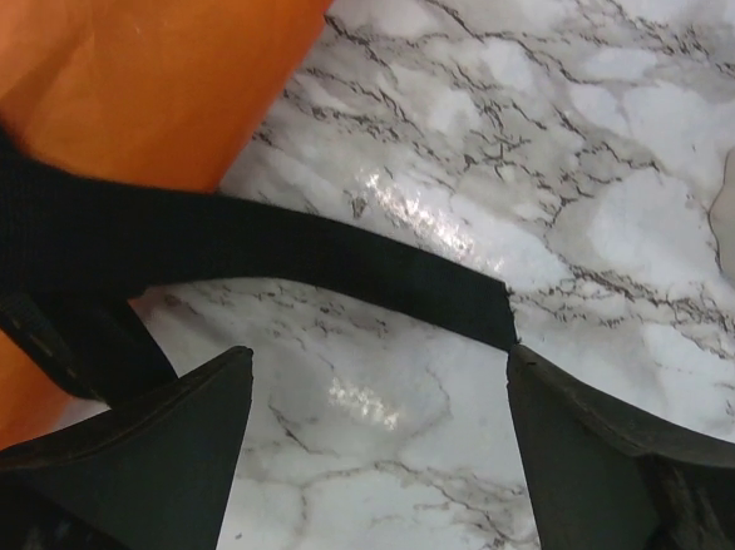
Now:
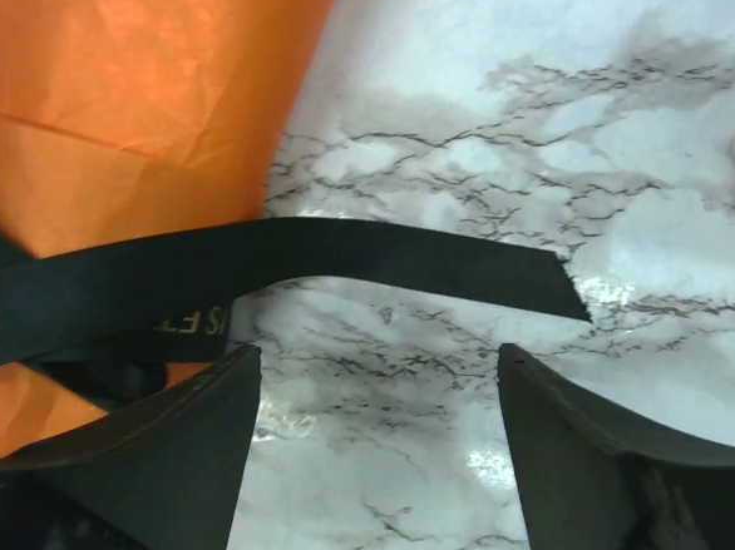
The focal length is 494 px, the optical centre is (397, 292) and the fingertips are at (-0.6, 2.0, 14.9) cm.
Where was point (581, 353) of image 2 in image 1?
[534, 308]
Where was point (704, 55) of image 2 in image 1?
out of view
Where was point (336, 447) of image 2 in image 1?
[255, 338]
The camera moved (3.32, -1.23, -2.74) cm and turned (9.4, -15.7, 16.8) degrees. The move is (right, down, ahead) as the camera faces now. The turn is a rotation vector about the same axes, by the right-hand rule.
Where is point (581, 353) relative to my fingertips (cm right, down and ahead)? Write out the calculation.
Match in image 1: (534, 308)
Lens distortion: small
Corrected for the turn = (534, 308) rotated by (-9.4, 15.7, -16.8) degrees = (709, 329)
Disparity in x = 709 - 581 = 128 px
Pixels from centre = 709 - 397 = 312 px
Depth = (focal length * move right - pixels from centre * move ahead) / disparity = (494 * 3.32 - 312 * (-2.74)) / 128 = (1640.08 - (-854.88)) / 128 = 2494.96 / 128 = 19.5 cm
Right of the camera = (x - centre x) * depth / focal length = (581 - 397) * 19.5 / 494 = 7.3 cm
Down from the camera = (y - centre y) * depth / focal length = (353 - 292) * 19.5 / 494 = 2.4 cm
Offset = (right, down, depth) - fingertips = (7.3, 2.4, 19.5) - (-0.6, 2.0, 14.9) = (7.9, 0.4, 4.6) cm
If I closed now, would that point be between the fingertips? no
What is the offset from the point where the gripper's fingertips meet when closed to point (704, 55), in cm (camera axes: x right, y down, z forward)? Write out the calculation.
Match in image 1: out of view, so can't triangulate
Depth by eye: about 19.3 cm
Right of the camera: about 12.2 cm
Down from the camera: about -9.4 cm
Offset = (right, down, depth) - fingertips = (12.2, -9.4, 19.3) - (-0.6, 2.0, 14.9) = (12.8, -11.4, 4.4) cm
If I closed now, would that point be between the fingertips? no
